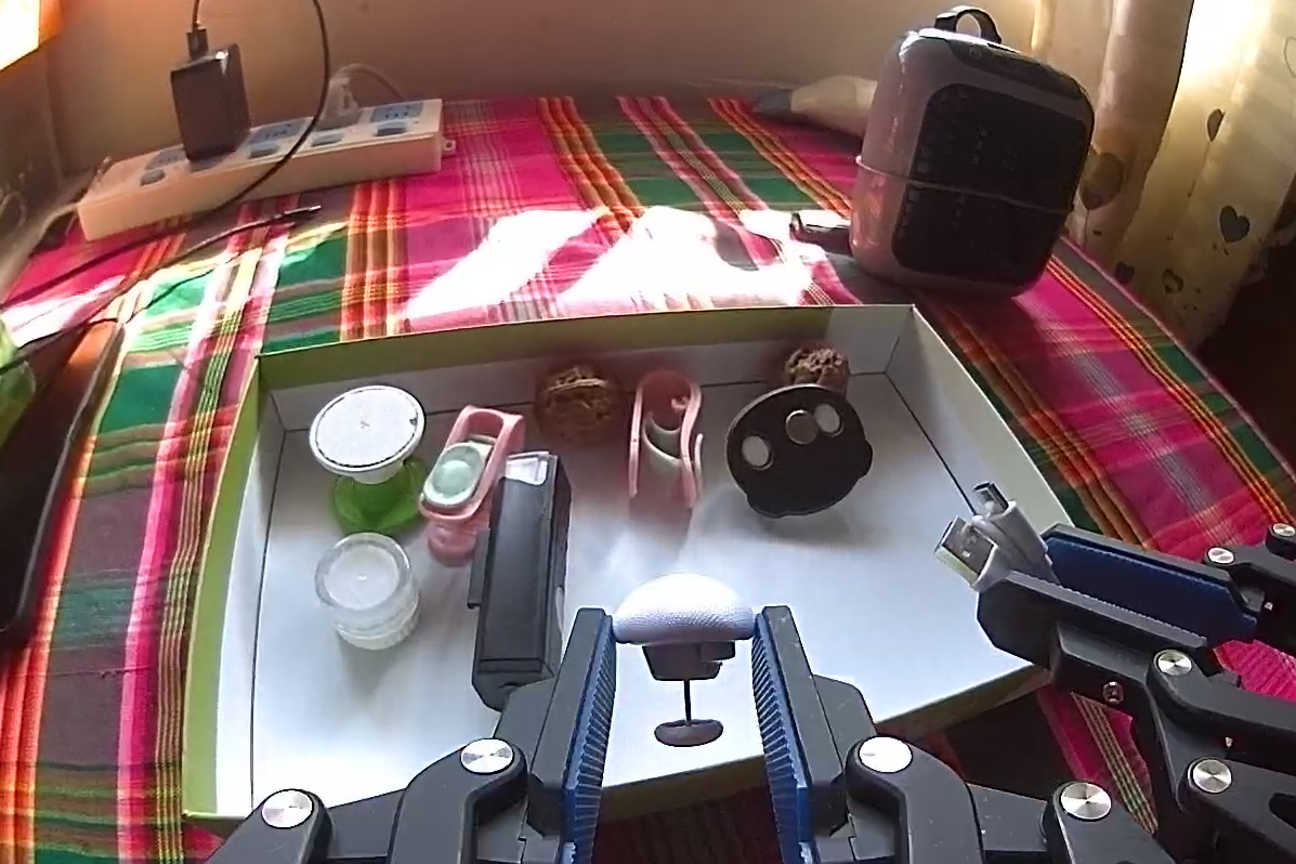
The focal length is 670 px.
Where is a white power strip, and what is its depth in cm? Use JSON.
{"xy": [253, 161], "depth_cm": 30.5}
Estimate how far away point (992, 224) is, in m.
0.286
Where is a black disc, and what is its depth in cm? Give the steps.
Position in the image: (797, 454)
Endpoints: (736, 484), (858, 416)
Size in pixels = √((858 − 736)² + (484 − 416)²) = 140 px
Actual size ≈ 4.6 cm
Depth = focal length × actual size ÷ size in pixels = 670 × 4.6 ÷ 140 = 22.0 cm
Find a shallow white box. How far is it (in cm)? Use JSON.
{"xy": [236, 502], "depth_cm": 15.6}
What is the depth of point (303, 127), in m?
0.337
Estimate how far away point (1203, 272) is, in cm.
67.6
